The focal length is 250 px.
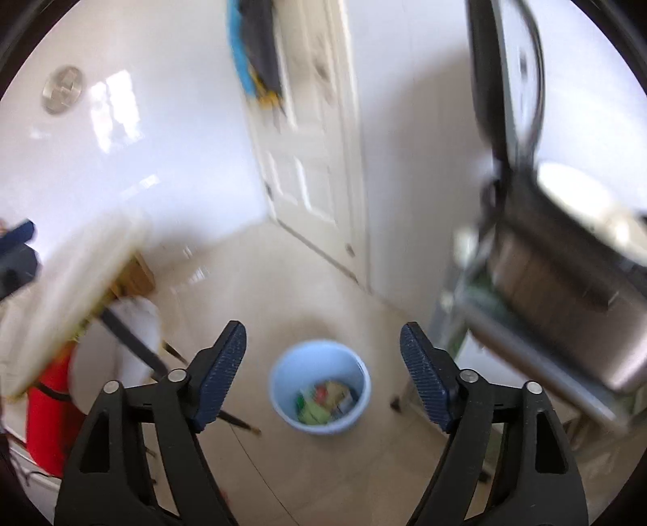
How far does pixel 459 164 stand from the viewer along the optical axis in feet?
1.57

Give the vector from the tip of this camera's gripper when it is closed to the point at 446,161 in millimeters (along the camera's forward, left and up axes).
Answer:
(374, -291, 272)

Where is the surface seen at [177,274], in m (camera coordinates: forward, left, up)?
(1.386, 0.915, -0.081)

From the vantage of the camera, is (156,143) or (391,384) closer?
(391,384)

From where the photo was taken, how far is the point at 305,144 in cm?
96.1

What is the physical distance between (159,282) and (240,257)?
1.892 feet

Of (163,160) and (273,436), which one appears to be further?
(163,160)

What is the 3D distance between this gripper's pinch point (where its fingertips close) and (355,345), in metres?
0.85

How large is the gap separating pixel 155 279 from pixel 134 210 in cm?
48.3

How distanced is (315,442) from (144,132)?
5.364ft

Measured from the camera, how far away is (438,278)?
28.37 inches

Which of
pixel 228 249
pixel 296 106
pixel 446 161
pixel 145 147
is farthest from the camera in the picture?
pixel 228 249

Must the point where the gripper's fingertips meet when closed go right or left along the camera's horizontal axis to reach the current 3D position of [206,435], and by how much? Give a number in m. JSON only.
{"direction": "left", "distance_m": 0.413}

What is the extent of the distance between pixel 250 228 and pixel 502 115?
1662mm

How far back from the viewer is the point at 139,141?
0.98m

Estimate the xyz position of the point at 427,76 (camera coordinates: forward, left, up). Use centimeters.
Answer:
(40.6, -23.4, 41.3)

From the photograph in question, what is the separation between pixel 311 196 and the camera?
1.14 metres

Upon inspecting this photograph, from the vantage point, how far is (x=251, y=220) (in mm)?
1692

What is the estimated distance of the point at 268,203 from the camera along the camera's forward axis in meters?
1.66

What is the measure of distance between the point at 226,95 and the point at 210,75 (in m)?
0.17

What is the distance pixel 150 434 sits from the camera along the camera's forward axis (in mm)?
612

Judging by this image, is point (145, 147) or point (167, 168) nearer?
point (145, 147)

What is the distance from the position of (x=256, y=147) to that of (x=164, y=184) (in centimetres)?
60.2

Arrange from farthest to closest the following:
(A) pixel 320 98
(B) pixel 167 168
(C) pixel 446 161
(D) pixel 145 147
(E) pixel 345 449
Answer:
(B) pixel 167 168 > (D) pixel 145 147 > (A) pixel 320 98 > (E) pixel 345 449 > (C) pixel 446 161

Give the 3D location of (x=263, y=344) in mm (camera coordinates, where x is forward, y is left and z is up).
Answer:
(961, 240, -338)

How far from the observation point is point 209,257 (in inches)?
58.23

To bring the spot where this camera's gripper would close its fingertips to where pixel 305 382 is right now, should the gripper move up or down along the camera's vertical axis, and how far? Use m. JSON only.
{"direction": "down", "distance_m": 0.340}
